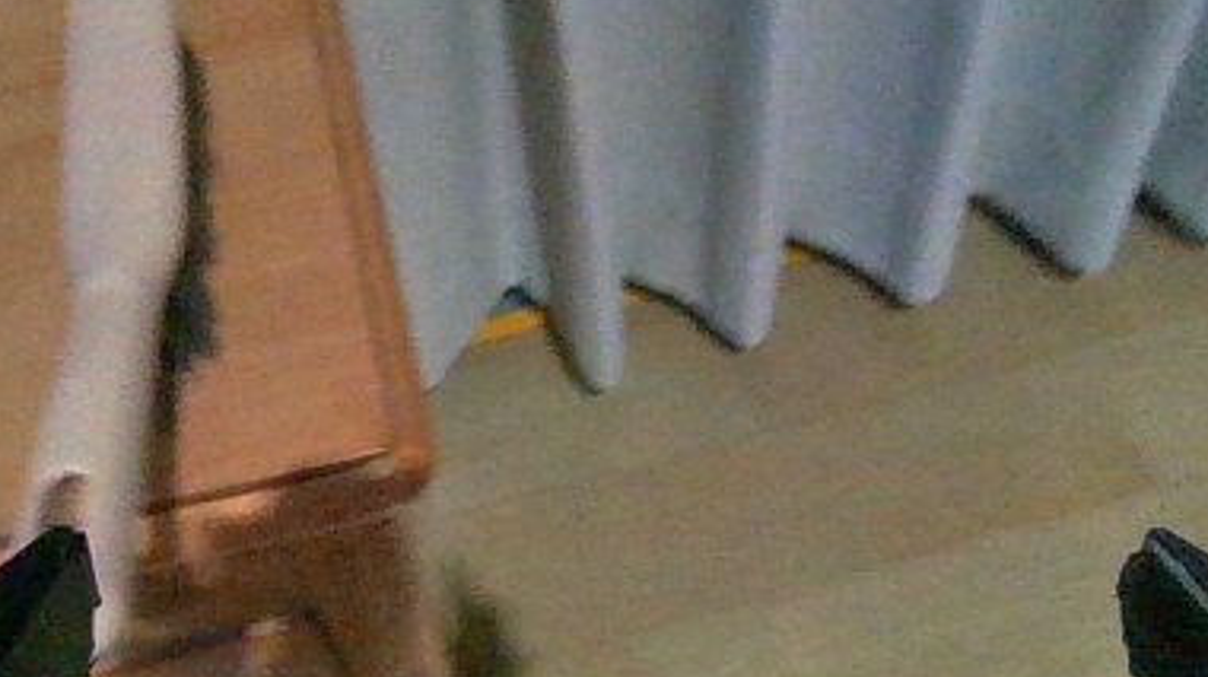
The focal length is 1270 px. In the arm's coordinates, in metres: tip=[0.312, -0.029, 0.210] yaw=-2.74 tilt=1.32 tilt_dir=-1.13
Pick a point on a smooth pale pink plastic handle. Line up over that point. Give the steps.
Smooth pale pink plastic handle: pixel (125, 81)
Going straight down, the gripper lands: below the picture
Error right in the picture ≈ -0.152 m
Error up in the picture ≈ 0.289 m
Picture right, in the arm's axes = (cos(yaw), sin(yaw)) = (cos(-2.74), sin(-2.74)) = (-0.920, -0.391)
Picture up, in the arm's axes = (-sin(yaw), cos(yaw)) = (0.391, -0.920)
Move = error right × picture right + error up × picture up = -0.152 × (-0.920, -0.391) + 0.289 × (0.391, -0.920) = (0.253, -0.206) m
Goal = tip + move = (0.312, -0.029) + (0.253, -0.206) = (0.565, -0.235) m
Distance to move = √(0.253² + (-0.206)²) = 0.326 m
Lined up before the move (within 0.02 m)? 0.326 ≥ 0.02, so no
